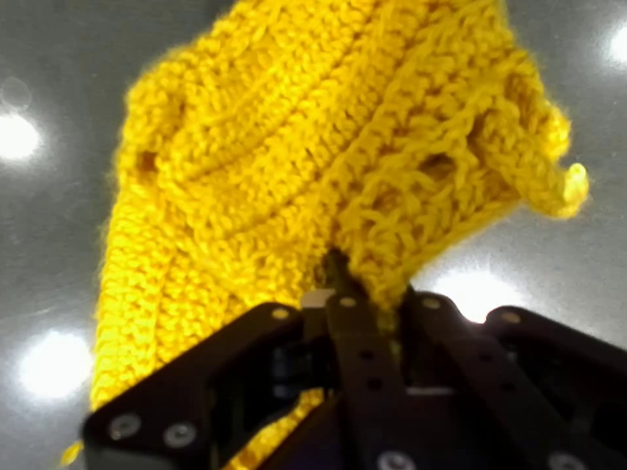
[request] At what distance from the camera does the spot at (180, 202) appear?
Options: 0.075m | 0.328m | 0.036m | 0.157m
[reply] 0.157m
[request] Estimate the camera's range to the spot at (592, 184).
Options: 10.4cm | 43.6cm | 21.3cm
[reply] 21.3cm
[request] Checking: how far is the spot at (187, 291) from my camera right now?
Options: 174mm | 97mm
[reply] 174mm
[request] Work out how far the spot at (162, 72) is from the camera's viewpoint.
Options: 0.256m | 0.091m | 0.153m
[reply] 0.153m
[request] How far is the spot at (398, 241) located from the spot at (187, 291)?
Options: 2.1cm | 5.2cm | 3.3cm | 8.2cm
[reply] 8.2cm
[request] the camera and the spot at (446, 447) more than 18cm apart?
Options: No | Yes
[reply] No
